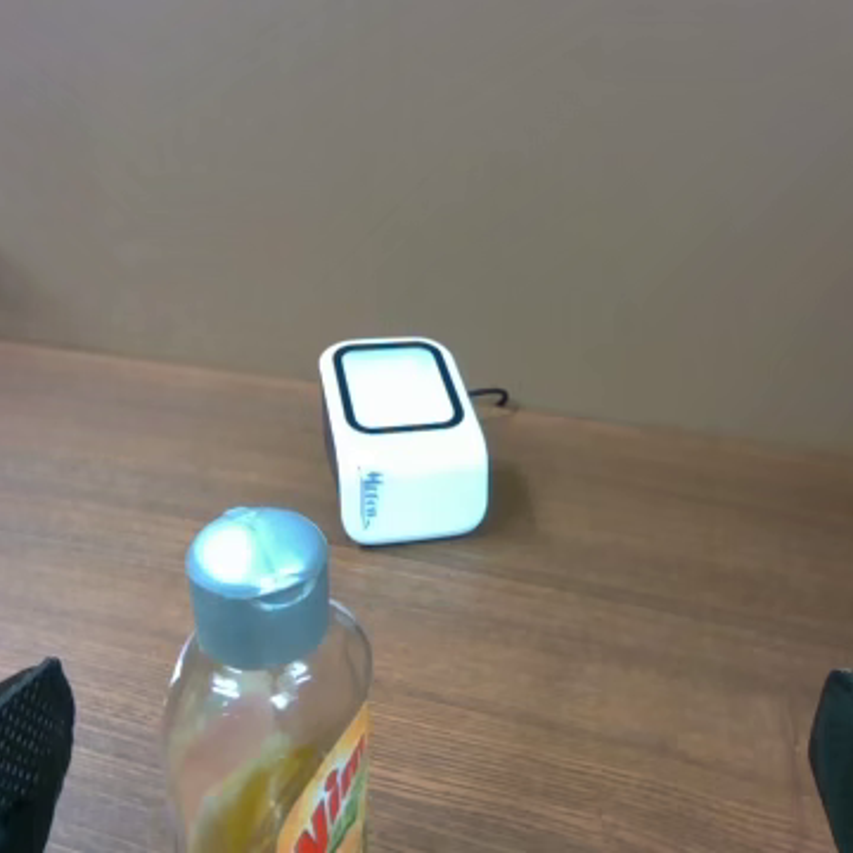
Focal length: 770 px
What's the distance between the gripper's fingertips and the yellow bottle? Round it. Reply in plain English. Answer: The gap from the gripper tips to the yellow bottle is around 9 centimetres.
